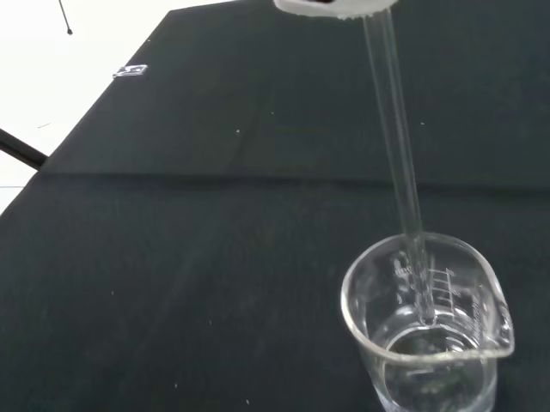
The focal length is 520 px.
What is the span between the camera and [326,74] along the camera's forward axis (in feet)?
1.78

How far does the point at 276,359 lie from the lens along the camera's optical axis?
0.34 metres

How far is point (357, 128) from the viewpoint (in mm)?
472

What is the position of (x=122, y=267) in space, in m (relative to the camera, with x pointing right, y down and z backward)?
(-0.128, 0.050, -0.436)

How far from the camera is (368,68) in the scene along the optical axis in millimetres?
530

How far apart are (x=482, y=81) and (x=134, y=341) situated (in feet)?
1.19

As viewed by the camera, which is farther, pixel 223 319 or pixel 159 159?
pixel 159 159

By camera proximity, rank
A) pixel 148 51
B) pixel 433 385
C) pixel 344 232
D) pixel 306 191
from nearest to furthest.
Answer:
pixel 433 385 → pixel 344 232 → pixel 306 191 → pixel 148 51

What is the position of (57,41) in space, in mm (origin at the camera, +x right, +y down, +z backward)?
(-1123, -846, -2704)

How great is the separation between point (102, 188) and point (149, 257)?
12.3 centimetres

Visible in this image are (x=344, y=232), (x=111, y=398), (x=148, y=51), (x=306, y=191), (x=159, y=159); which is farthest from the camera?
(x=148, y=51)

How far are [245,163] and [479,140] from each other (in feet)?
0.66

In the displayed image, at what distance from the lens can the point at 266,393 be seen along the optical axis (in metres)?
0.33

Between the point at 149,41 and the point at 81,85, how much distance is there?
1.76 meters

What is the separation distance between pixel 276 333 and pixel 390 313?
0.311 ft

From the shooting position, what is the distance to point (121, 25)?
2613 millimetres

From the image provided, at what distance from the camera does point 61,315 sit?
1.374 ft

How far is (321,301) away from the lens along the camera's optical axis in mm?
359

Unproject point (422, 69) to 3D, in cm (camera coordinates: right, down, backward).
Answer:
(13.8, -13.1, -50.3)

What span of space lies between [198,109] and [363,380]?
35.6cm

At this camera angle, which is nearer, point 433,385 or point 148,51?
point 433,385

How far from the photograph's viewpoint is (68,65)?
2481 mm

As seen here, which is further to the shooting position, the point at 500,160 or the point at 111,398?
the point at 500,160
